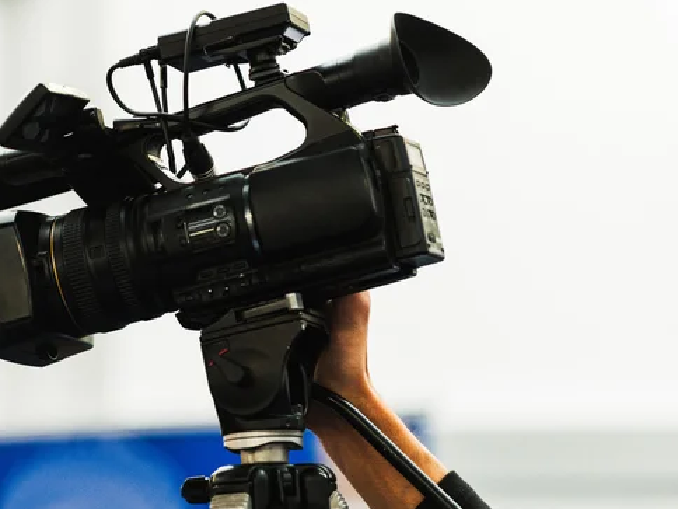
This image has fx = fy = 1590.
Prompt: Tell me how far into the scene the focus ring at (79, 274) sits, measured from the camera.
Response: 117.5 cm.

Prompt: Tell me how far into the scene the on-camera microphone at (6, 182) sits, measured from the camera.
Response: 124.1 cm.

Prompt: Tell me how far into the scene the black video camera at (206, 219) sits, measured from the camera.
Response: 112.3 cm.

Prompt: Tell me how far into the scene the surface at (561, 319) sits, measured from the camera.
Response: 153.0 cm.

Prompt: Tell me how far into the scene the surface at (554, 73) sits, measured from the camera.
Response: 157.1 cm.

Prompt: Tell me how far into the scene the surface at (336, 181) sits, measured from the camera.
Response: 108.9 cm.

